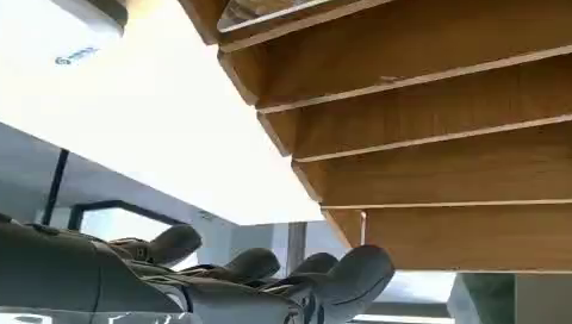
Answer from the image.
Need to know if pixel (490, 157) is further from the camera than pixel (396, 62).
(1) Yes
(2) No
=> 1
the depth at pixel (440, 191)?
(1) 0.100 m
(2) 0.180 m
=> 2
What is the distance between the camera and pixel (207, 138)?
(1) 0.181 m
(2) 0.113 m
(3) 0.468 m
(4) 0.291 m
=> 3
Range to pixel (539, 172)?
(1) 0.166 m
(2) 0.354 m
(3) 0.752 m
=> 1
